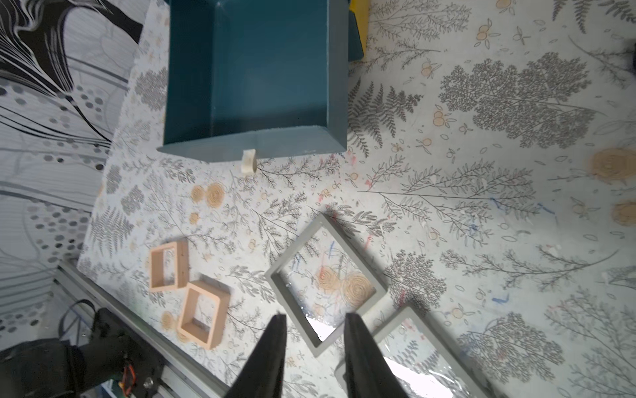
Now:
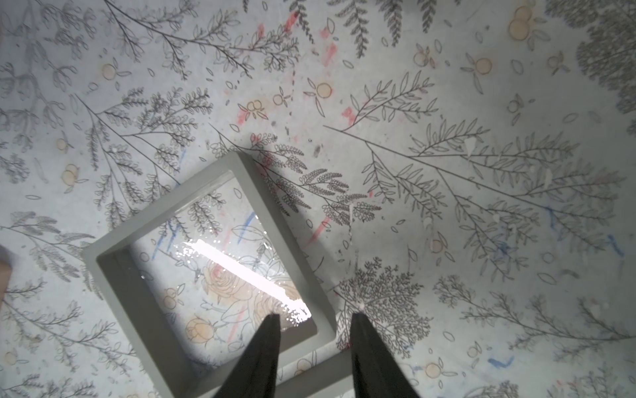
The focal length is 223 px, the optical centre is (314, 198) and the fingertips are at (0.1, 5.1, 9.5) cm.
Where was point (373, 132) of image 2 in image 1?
[382, 187]
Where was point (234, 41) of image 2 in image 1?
[311, 168]
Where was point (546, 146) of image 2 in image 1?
[476, 167]
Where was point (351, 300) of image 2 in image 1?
[394, 277]
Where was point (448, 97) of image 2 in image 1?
[414, 160]
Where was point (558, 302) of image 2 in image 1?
[524, 252]
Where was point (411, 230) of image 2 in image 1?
[416, 230]
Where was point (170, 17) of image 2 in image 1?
[285, 167]
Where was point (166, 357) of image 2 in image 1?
[304, 325]
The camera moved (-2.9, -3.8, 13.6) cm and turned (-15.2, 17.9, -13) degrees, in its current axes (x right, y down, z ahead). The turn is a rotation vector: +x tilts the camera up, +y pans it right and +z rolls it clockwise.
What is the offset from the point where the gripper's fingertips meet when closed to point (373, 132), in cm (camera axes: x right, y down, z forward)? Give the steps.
Same point in image 1: (382, 187)
Lens distortion: small
Corrected for the turn = (382, 187) rotated by (15.2, -17.9, 13) degrees = (319, 135)
Shift in x = 319 - 373 = -54 px
Pixels from centre = 319 - 314 = 5 px
Depth = (focal length × move right - pixels from centre × move ahead) / shift = (223 × (-2.9) - 5 × 13.6) / (-54) = (-646.7 - 68) / (-54) = -714.7 / (-54) = 13.2 cm
Right of the camera ≈ 3.5 cm
Down from the camera ≈ -3.6 cm
Offset = (right, down, depth) - fingertips = (3.5, -3.6, 13.2) - (0.1, 5.1, 9.5) = (3.4, -8.7, 3.7) cm
Is that point where the fingertips would close? no
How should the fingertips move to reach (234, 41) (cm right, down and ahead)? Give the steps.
Same point in image 1: (311, 168)
Lens distortion: small, but non-square pixels can throw off triangulation
Estimated depth ≈ 13.1 cm
Right of the camera ≈ -4.8 cm
Down from the camera ≈ -8.6 cm
Offset = (right, down, depth) - fingertips = (-4.8, -8.6, 13.1) - (0.1, 5.1, 9.5) = (-4.9, -13.7, 3.6) cm
Is that point where the fingertips would close? no
